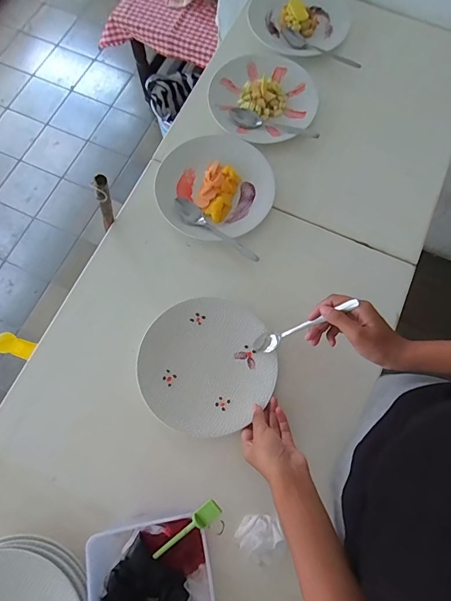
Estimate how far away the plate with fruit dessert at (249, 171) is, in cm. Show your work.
Opposite edges: (154, 187), (275, 187)
True size ~ 21.1 cm
Apparent size = 275 - 154 = 121 px
Focal length ~ 370 px
Distance from the camera = focal length * true size / apparent size = 370 * 21.1 / 121 = 64.5 cm
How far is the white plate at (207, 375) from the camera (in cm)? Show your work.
Opposite edges: (136, 367), (277, 367)
True size ~ 21.4 cm
Apparent size = 277 - 136 = 141 px
Distance from the camera = focal length * true size / apparent size = 370 * 21.4 / 141 = 56.2 cm
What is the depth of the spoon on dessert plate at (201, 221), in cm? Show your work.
Opposite edges: (177, 197), (254, 261)
True size ~ 16.8 cm
Apparent size = sqrt((254 - 177)**2 + (261 - 197)**2) = 100 px
Distance from the camera = focal length * true size / apparent size = 370 * 16.8 / 100 = 62.2 cm
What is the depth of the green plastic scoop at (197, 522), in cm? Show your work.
Opposite edges: (152, 555), (219, 507)
True size ~ 9.8 cm
Apparent size = sqrt((219 - 152)**2 + (555 - 507)**2) = 82 px
Distance from the camera = focal length * true size / apparent size = 370 * 9.8 / 82 = 44.2 cm
